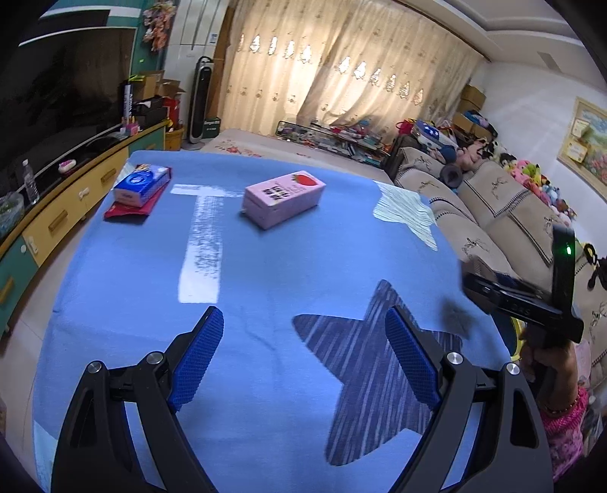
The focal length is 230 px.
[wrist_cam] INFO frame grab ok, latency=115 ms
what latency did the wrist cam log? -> 115 ms
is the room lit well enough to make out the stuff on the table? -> Yes, the lighting is bright enough to see the tabletop items clearly.
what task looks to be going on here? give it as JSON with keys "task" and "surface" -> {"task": "picking up or arranging small packages with grippers", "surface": "cloth-covered table"}
Which one is closer up, point [446, 208] or the blue tissue pack @ [140, 181]? -> The blue tissue pack @ [140, 181].
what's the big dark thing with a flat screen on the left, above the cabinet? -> a TV
Kindly provide the distance between the blue tissue pack @ [140, 181] and point [159, 415]. Round it. -> ~12 inches.
